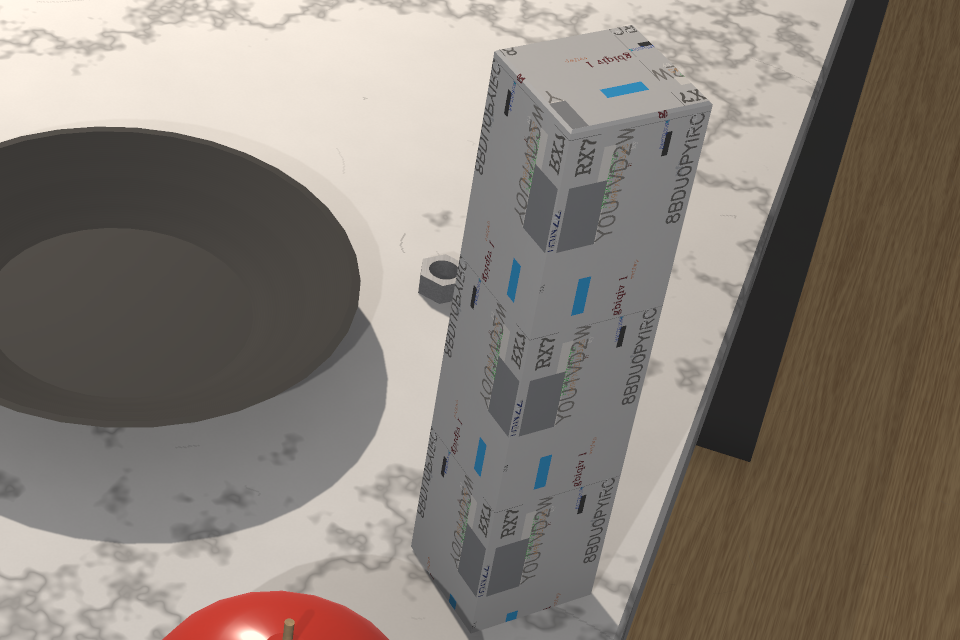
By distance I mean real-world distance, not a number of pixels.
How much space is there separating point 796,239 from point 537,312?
40.06 inches

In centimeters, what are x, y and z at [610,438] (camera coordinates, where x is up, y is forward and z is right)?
(-3.4, 61.9, 3.7)

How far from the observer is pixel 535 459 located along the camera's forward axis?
0.608 m

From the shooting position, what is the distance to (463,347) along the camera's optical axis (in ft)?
1.997

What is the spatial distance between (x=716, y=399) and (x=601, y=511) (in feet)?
3.410

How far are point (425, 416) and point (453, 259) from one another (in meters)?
0.076

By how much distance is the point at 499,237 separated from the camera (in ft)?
1.888

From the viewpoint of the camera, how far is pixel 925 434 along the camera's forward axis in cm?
175.1

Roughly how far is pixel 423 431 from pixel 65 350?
121mm

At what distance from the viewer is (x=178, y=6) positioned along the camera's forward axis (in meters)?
0.892

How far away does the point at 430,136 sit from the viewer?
0.845 meters

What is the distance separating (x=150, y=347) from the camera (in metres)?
0.721

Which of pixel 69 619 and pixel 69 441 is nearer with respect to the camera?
pixel 69 619

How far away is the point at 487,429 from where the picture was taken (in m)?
0.607

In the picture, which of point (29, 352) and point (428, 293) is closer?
point (29, 352)

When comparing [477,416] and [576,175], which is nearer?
[576,175]

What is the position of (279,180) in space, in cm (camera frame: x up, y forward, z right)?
(5.0, 77.1, -7.2)
